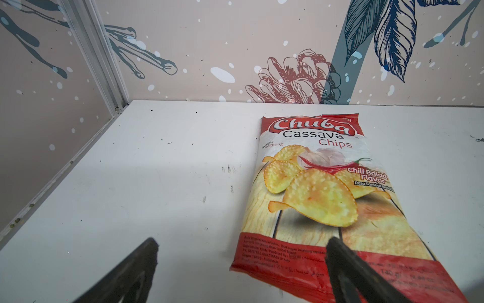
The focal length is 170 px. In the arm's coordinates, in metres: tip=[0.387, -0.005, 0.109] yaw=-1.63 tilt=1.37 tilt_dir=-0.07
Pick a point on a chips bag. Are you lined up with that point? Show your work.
Chips bag: at (314, 196)
Going straight down, the gripper lands at: (235, 298)
Offset right in the picture ≈ 0.085 m
Offset up in the picture ≈ 0.071 m
Picture right, in the arm's axes = (cos(yaw), sin(yaw)) = (cos(-1.63), sin(-1.63)) = (-0.059, -0.998)
Picture up, in the arm's axes = (-sin(yaw), cos(yaw)) = (0.998, -0.059)
Move = offset right * picture right + offset up * picture up = 0.085 * (-0.059, -0.998) + 0.071 * (0.998, -0.059) = (0.066, -0.089) m
New position = tip + move = (0.387, -0.005) + (0.066, -0.089) = (0.453, -0.094) m
Distance to move = sqrt(0.066^2 + (-0.089)^2) = 0.111 m
Lined up (within 0.02 m)? 0.111 >= 0.02, so no
